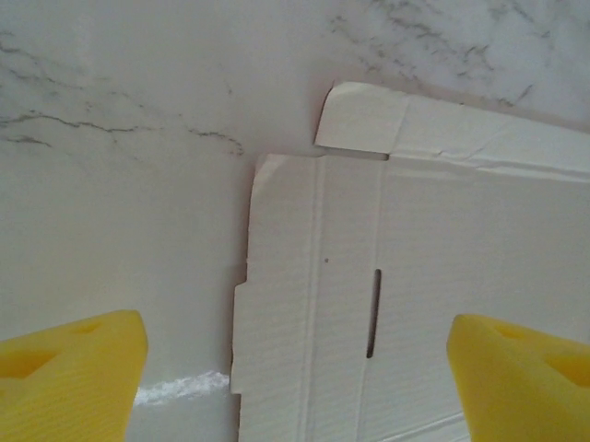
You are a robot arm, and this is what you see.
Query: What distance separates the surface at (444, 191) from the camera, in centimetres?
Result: 16.5 centimetres
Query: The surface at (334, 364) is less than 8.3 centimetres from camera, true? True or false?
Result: false
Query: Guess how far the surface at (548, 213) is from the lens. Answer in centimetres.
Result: 20.8 centimetres
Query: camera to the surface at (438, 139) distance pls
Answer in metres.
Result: 0.158 metres
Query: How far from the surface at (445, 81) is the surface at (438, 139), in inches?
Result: 1.0 inches
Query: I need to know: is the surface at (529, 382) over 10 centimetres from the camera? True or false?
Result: false
